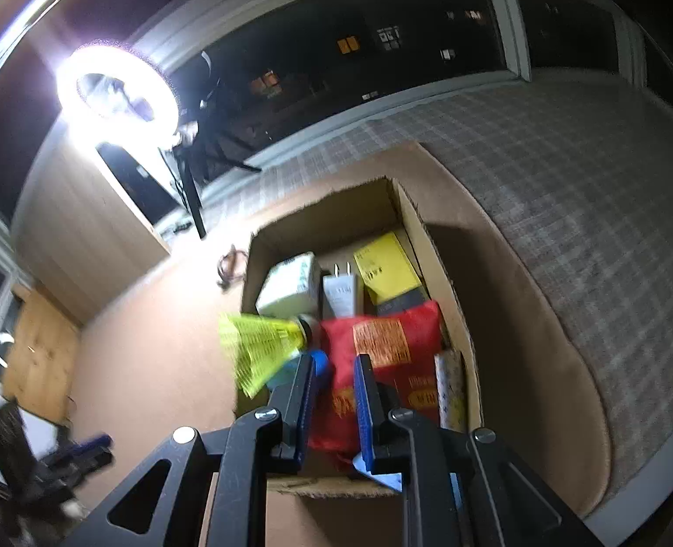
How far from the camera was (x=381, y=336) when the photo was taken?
7.10 inches

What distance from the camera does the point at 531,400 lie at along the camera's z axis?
152 mm

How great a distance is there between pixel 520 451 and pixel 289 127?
656 mm

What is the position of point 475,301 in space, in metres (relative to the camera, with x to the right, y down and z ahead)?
(0.124, 0.023, 0.218)

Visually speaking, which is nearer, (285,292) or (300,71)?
(285,292)

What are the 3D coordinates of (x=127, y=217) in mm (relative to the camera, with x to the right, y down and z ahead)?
(-450, -130, 445)

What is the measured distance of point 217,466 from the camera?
2.37 inches

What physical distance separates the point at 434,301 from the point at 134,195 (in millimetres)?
713

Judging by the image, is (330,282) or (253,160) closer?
(330,282)

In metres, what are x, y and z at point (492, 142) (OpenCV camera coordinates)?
(0.239, -0.207, 0.331)

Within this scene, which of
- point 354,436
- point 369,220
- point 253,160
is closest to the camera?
point 354,436

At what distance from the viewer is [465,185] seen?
30.3cm

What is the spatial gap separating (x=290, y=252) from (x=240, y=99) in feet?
1.34

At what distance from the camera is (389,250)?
0.28 meters

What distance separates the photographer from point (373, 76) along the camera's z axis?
47.3 centimetres

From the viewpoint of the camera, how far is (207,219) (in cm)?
53.4

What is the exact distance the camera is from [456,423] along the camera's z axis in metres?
0.14

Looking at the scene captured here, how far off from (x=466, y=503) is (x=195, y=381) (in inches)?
13.40

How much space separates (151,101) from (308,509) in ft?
1.69

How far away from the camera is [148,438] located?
274 mm

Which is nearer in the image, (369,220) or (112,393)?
(369,220)

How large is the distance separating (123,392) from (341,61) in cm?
78.9

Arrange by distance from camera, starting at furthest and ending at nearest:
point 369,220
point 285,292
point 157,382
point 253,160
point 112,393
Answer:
point 253,160, point 112,393, point 157,382, point 369,220, point 285,292
